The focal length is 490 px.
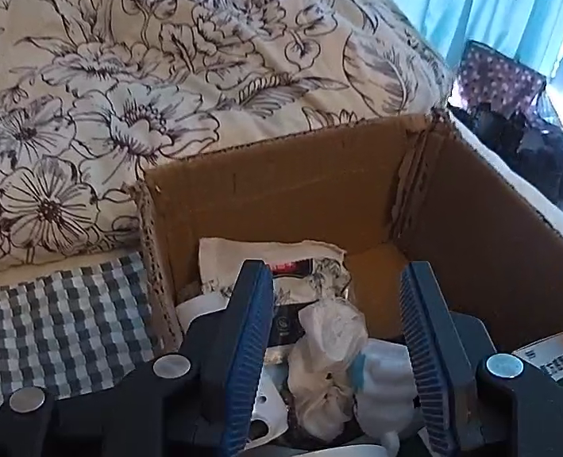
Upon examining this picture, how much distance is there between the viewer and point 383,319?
391mm

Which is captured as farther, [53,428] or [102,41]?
[102,41]

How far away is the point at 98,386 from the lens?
0.340 meters

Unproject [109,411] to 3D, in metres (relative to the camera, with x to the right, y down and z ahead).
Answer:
(-0.030, 0.032, 0.078)

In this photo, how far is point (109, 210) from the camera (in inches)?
15.92

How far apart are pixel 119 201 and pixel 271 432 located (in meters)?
0.236

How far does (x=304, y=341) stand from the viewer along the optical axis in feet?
1.027

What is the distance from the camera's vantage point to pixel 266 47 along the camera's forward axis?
0.456 metres

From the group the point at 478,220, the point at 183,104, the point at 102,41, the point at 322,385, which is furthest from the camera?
the point at 102,41

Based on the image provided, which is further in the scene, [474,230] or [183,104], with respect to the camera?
[183,104]

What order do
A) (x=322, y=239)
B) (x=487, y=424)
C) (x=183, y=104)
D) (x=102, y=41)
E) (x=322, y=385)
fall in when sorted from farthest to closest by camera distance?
(x=102, y=41) → (x=183, y=104) → (x=322, y=239) → (x=322, y=385) → (x=487, y=424)

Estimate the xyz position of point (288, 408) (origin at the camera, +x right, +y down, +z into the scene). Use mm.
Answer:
(3, 119, 308)

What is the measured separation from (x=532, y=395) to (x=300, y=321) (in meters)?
0.252

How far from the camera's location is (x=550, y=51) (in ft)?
5.986

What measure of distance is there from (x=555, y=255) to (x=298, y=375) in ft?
0.589

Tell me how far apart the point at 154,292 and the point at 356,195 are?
0.191m

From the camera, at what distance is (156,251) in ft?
0.815

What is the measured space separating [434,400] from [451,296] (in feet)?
1.074

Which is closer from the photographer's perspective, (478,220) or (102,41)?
(478,220)

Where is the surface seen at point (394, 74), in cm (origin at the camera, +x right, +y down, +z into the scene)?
(11.2, -15.4, 46.4)

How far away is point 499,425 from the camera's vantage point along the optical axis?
0.233 ft

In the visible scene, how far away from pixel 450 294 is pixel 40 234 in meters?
0.346

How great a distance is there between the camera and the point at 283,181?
33.0 cm
